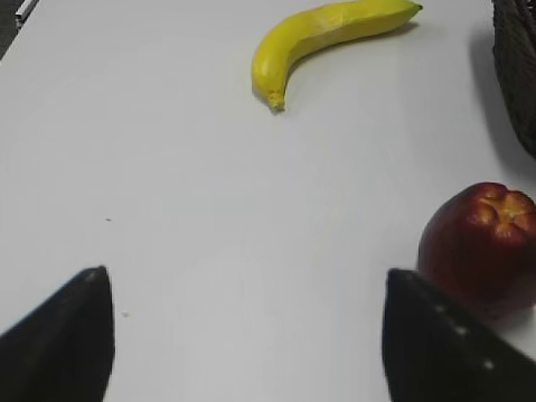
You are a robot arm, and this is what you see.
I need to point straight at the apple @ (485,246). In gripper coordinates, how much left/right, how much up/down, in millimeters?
Move 134 mm right and 79 mm down.
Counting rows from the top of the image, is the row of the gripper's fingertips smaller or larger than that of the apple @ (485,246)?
The row number is larger for the gripper's fingertips.
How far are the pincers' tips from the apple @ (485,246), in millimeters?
231 mm in a straight line.
